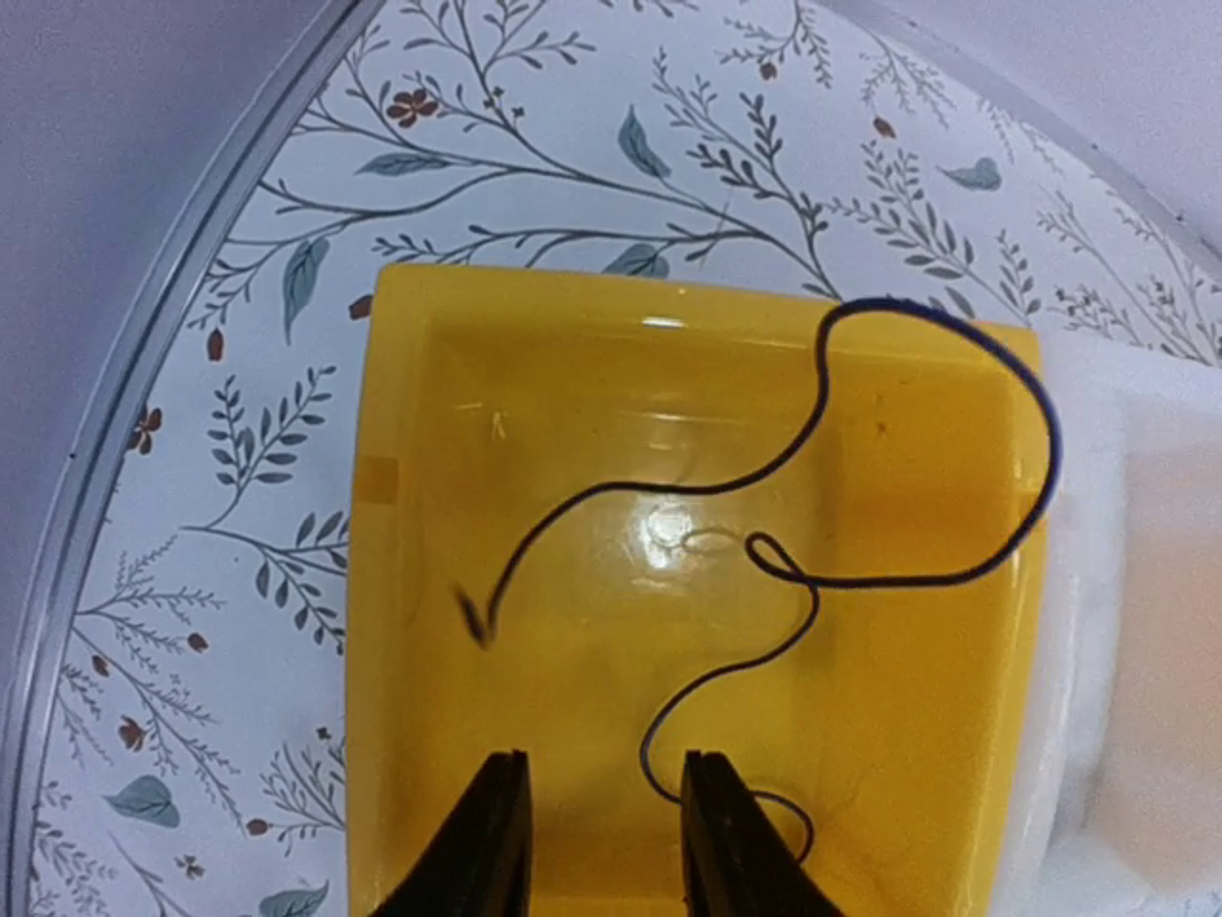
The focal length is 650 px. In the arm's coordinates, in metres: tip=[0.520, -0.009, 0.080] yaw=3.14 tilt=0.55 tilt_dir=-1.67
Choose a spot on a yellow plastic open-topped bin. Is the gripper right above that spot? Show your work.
Yellow plastic open-topped bin: pixel (392, 478)
Going straight down, the gripper lands at: (591, 672)
Offset right in the image ≈ -0.032 m
Offset up in the image ≈ 0.047 m
Image right, in the arm's axes = (cos(yaw), sin(yaw)) = (cos(3.14), sin(3.14)) = (-1.000, 0.002)
Image up, in the arm's axes = (-sin(yaw), cos(yaw)) = (-0.002, -1.000)
Move = offset right * image right + offset up * image up = -0.032 * (-1.000, 0.002) + 0.047 * (-0.002, -1.000) = (0.032, -0.047) m
Target = tip + move = (0.520, -0.009) + (0.032, -0.047) = (0.552, -0.056) m
Distance to move = sqrt(0.032^2 + (-0.047)^2) = 0.057 m
Lined up (within 0.02 m)? 0.057 >= 0.02, so no
